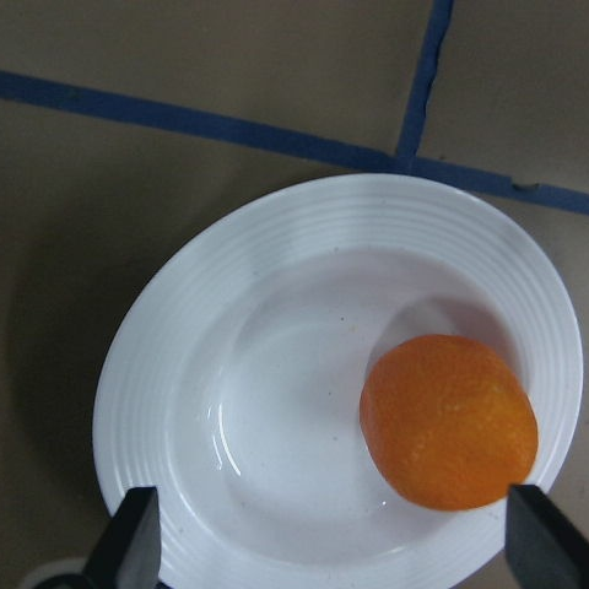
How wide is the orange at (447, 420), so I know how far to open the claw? Around 6.8 cm
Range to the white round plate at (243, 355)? Around 24.4 cm
